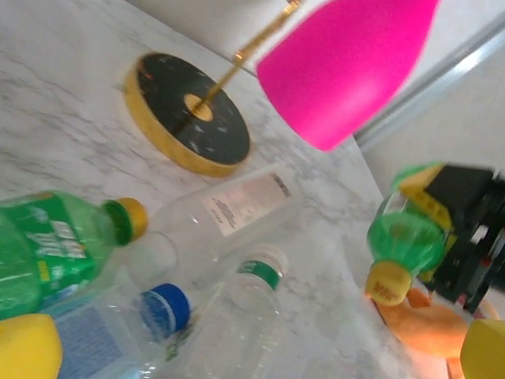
**Question:** Would the green bottle @ (7,258) need a longer hook than the yellow cap @ (388,281) to pull it in to the camera?
**Answer:** No.

**Question:** After turning the image 90 degrees counterclockwise, is the yellow cap @ (388,281) below or above the green bottle @ (7,258)?
**Answer:** Above.

**Question:** Would a sideways shift to the camera's right take the gripper away from or toward the yellow cap @ (388,281)?
**Answer:** Toward.

**Question:** Taking min over x of the image's centre point and the green bottle @ (7,258), which would be picked, the object or the centre?
**Answer:** The object.

